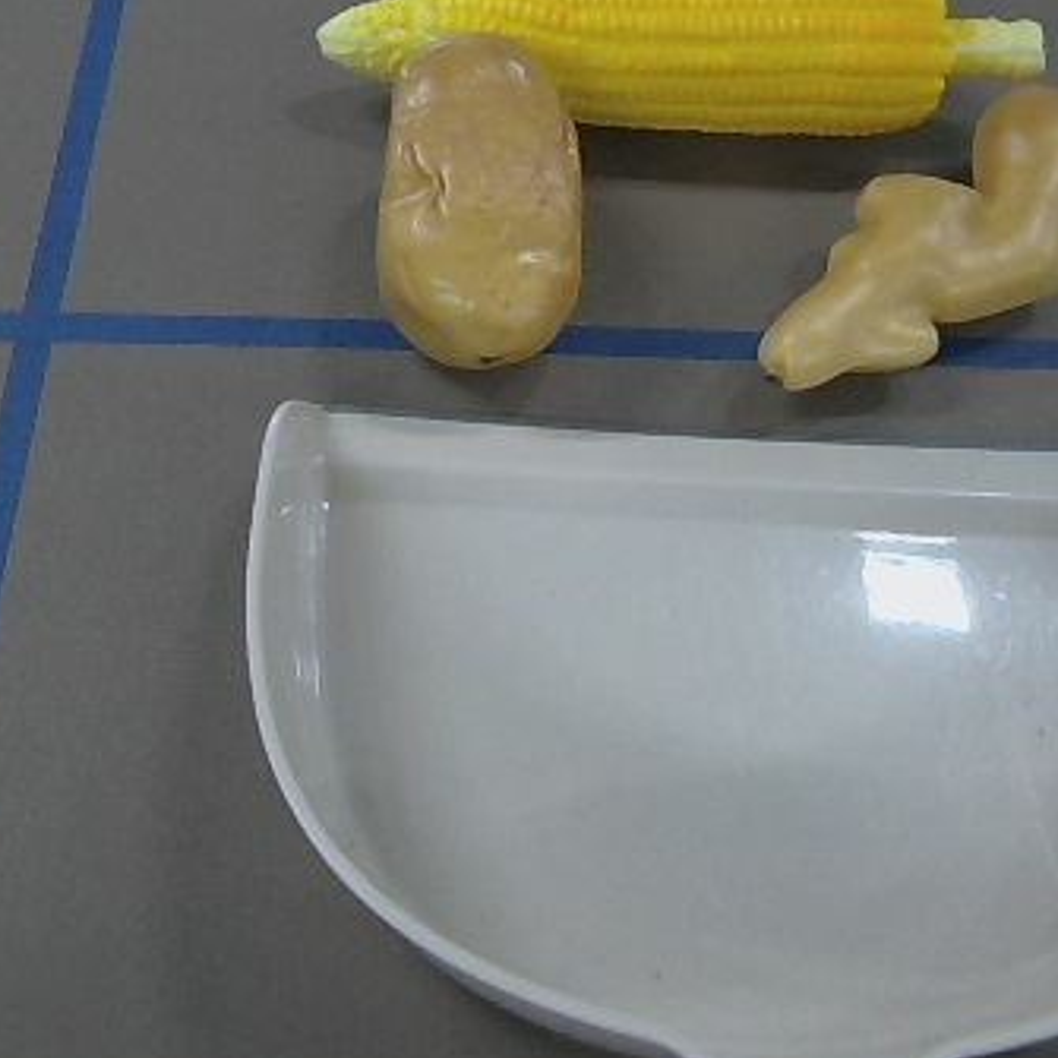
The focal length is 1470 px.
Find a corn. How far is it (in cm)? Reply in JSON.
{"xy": [652, 39], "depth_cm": 41.2}
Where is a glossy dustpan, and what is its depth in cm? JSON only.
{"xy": [813, 772], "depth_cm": 34.3}
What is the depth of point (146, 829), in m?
0.33
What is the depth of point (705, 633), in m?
0.36
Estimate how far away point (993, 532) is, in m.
0.38
